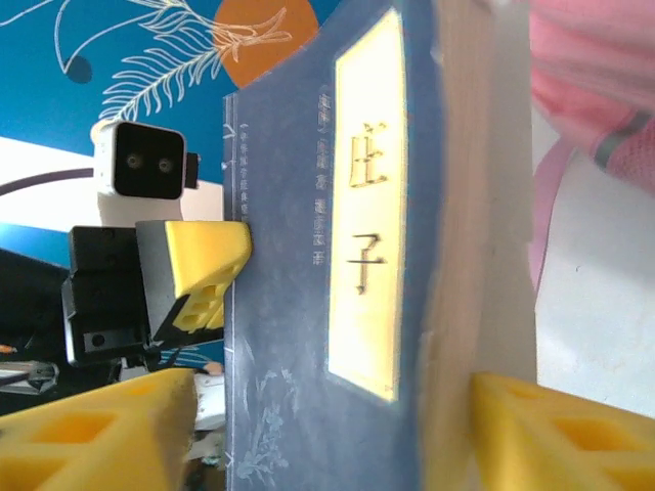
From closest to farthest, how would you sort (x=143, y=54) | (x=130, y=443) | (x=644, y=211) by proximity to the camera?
(x=130, y=443) → (x=644, y=211) → (x=143, y=54)

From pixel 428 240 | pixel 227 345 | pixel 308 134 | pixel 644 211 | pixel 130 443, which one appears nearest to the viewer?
pixel 130 443

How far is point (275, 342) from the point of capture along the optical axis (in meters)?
0.150

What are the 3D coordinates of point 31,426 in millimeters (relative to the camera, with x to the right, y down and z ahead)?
(-48, 30, 66)

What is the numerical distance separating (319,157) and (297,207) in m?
0.021

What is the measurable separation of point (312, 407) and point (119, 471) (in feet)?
0.236

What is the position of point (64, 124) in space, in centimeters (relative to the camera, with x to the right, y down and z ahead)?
(-36.9, -17.2, 56.3)

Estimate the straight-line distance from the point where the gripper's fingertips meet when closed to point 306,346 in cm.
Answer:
3.9

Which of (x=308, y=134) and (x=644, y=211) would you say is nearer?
(x=308, y=134)

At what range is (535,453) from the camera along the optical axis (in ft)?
0.214

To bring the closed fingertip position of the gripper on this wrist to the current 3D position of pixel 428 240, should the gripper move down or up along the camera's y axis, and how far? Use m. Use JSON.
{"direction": "up", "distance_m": 0.035}

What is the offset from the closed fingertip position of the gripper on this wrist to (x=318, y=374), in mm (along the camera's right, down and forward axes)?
(-3, 6, 30)

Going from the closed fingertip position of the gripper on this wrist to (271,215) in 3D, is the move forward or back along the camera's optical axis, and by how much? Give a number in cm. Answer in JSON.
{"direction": "forward", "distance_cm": 6.3}

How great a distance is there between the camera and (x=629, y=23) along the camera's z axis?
179 millimetres

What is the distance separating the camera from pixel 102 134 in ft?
0.739

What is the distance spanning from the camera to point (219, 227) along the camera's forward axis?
17.2 cm

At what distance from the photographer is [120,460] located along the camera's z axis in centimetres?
6.3

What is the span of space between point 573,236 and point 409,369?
29.1 centimetres

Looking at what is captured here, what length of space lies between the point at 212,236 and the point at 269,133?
0.050 m

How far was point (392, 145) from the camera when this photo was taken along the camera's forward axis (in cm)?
9.4

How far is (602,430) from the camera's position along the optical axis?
7.0 centimetres

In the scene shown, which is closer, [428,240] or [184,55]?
[428,240]

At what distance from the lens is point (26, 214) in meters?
0.591

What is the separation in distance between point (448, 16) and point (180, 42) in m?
0.580

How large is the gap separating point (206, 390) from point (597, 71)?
0.482 m

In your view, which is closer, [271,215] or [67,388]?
[271,215]

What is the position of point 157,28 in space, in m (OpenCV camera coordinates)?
(-0.233, -0.301, 0.551)
